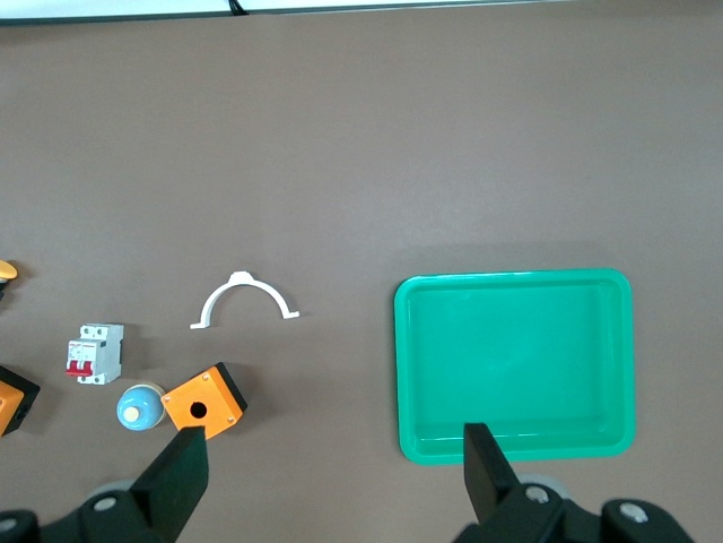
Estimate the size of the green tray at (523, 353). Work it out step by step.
True span ≈ 33.1 cm
Edges: (397, 371), (632, 361)
Span in pixels = sqrt((632 - 397)^2 + (371 - 361)^2) = 235 px
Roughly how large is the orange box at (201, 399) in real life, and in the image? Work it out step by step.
True span ≈ 7.7 cm
Edges: (190, 380), (221, 431)
Span in pixels = sqrt((221 - 190)^2 + (431 - 380)^2) = 60 px
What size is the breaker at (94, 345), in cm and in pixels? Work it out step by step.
True span ≈ 7.8 cm
Edges: (92, 384), (96, 324)
Span in pixels = sqrt((96 - 92)^2 + (384 - 324)^2) = 60 px
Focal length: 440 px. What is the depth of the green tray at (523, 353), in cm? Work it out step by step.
Depth = focal length * true span / span in pixels = 440 * 33.1 / 235 = 62.0 cm
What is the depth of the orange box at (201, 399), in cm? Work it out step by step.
Depth = focal length * true span / span in pixels = 440 * 7.7 / 60 = 56.5 cm
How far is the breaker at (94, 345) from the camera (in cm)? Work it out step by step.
Depth = focal length * true span / span in pixels = 440 * 7.8 / 60 = 57.2 cm
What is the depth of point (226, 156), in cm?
62.2
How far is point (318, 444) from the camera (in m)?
0.630
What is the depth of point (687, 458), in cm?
63.7
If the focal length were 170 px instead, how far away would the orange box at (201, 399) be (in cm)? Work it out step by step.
Depth = focal length * true span / span in pixels = 170 * 7.7 / 60 = 21.8 cm
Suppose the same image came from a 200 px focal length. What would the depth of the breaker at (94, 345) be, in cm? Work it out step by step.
Depth = focal length * true span / span in pixels = 200 * 7.8 / 60 = 26.0 cm
